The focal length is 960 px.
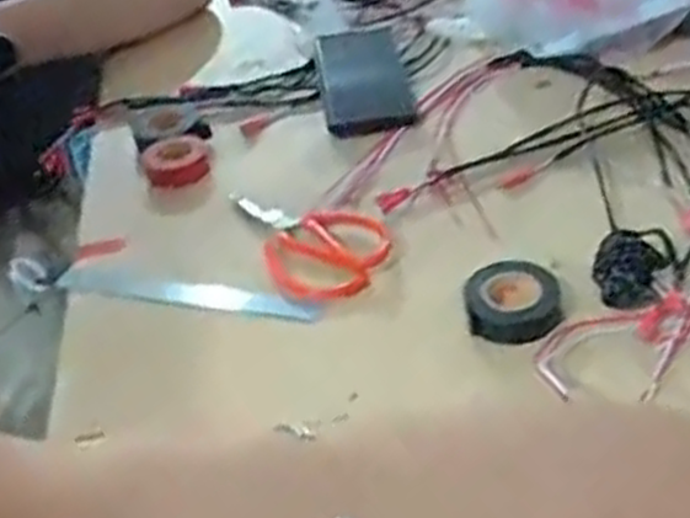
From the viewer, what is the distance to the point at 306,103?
83.6 centimetres

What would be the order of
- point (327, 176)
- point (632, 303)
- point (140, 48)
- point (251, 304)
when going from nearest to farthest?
point (632, 303)
point (251, 304)
point (327, 176)
point (140, 48)

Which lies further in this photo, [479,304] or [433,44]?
[433,44]

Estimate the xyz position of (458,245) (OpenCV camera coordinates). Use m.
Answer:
(0.079, -0.009, 0.663)

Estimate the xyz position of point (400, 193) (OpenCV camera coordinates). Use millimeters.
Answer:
(41, -48, 705)

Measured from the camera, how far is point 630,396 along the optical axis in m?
0.555

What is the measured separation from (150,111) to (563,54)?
37.3cm

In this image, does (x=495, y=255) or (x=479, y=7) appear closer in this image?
(x=495, y=255)

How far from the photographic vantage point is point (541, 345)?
0.582 metres

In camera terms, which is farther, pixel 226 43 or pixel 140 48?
pixel 140 48

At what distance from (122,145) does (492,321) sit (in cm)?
40.2

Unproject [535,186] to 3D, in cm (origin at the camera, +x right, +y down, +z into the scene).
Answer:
(14.2, -5.4, 70.3)

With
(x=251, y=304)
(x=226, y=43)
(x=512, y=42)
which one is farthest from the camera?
(x=226, y=43)

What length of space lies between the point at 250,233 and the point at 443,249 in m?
0.147

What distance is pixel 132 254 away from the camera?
2.320ft

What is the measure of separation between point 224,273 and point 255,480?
0.452 meters

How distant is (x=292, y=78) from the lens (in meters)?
0.908

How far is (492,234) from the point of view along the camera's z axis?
66.9 centimetres

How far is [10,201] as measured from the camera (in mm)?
1084

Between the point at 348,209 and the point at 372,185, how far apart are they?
0.153 ft

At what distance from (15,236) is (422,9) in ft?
1.678

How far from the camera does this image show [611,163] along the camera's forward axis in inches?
27.32

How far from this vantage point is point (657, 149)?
720 mm
